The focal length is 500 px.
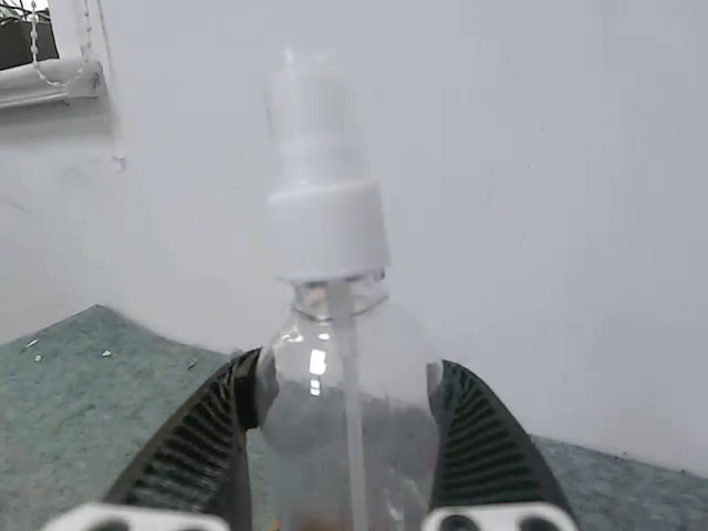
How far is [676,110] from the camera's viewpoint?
25.2 centimetres

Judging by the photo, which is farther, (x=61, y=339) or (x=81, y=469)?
(x=61, y=339)

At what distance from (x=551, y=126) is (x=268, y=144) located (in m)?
0.211

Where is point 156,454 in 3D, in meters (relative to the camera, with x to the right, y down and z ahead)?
(-0.036, 0.032, 0.085)

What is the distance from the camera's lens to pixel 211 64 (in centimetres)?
39.9

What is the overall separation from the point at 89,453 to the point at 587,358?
35.2 cm

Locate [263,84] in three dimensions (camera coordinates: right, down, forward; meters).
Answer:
(-0.077, -0.137, 0.378)

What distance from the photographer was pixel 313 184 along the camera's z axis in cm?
9.8

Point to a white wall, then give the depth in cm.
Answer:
(553, 166), 28.8 cm

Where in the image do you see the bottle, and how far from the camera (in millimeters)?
[344,433], 105 millimeters

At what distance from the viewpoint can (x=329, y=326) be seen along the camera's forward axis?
105 mm

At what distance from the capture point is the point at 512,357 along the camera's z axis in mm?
333

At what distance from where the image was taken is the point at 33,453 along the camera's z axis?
0.368 meters

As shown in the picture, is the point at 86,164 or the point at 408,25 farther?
the point at 86,164

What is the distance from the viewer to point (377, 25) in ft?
1.054

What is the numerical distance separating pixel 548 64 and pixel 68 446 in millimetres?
418

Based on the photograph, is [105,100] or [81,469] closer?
[81,469]

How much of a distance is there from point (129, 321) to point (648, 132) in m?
0.525

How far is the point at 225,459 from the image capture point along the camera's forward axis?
0.091 metres
